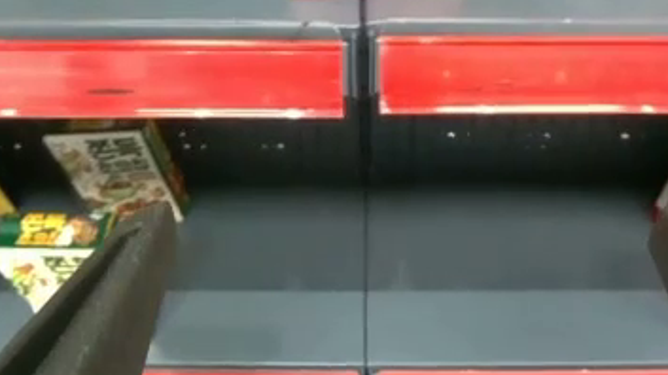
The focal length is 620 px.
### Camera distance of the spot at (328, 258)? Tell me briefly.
It's roughly 68.2 centimetres from the lens.

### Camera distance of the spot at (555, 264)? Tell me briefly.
It's roughly 66.5 centimetres from the lens.

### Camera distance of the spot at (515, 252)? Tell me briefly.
It's roughly 67.6 centimetres from the lens.

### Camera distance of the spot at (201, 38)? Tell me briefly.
It's roughly 35.0 centimetres from the lens.

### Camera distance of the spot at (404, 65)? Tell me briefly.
It's roughly 34.9 centimetres from the lens.

